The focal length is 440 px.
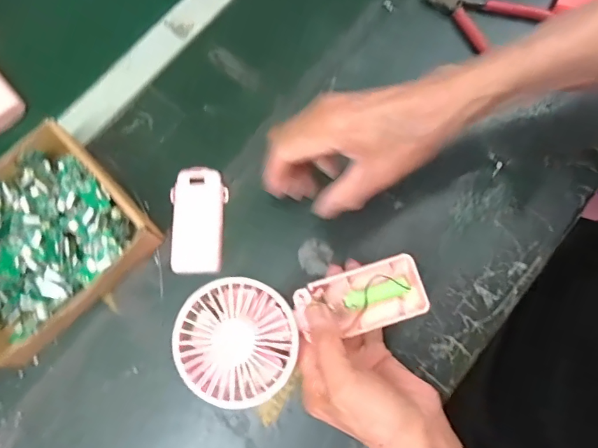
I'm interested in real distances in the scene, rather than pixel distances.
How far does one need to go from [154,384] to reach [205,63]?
30.7cm

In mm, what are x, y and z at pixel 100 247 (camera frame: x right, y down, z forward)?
(-166, 19, 364)

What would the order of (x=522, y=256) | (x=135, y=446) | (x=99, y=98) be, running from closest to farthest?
1. (x=135, y=446)
2. (x=522, y=256)
3. (x=99, y=98)

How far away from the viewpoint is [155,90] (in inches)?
17.04

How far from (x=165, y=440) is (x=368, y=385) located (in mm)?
186

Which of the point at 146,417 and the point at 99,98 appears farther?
the point at 99,98

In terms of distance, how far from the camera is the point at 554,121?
0.424 metres

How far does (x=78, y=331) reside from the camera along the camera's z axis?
38.5 cm

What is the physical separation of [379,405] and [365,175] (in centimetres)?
15.3

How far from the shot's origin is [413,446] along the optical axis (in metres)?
0.282

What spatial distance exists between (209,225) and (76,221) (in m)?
0.115

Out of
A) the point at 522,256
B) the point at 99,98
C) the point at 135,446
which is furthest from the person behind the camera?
the point at 99,98

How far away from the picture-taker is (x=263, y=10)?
451 millimetres

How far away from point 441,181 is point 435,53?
0.451ft

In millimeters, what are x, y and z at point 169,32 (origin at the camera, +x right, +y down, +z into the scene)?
(-133, -198, 449)

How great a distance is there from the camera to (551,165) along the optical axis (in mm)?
414

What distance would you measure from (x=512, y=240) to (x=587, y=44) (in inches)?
6.57

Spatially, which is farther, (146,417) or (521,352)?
(521,352)

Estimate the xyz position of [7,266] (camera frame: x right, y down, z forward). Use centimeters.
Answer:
(-25.4, 3.7, 37.5)

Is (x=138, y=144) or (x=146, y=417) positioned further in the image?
(x=138, y=144)

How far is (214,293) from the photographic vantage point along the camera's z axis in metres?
0.320

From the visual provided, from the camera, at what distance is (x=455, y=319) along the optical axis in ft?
1.256

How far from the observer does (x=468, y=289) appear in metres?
0.388
